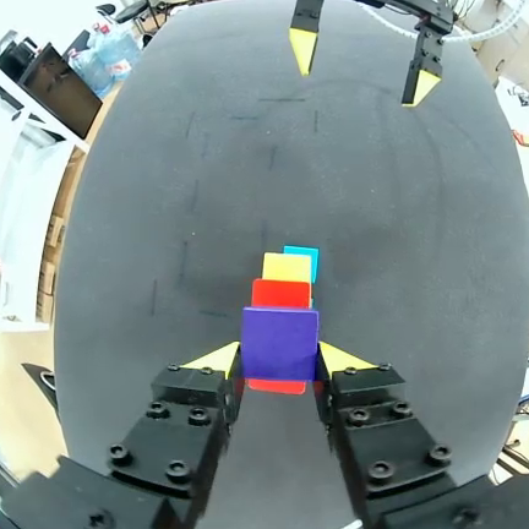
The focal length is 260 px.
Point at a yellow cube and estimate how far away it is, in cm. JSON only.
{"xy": [281, 267], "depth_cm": 16.6}
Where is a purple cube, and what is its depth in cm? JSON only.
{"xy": [278, 337], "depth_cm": 9.7}
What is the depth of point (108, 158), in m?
0.304
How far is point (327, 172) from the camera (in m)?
0.273
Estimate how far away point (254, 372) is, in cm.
9.5
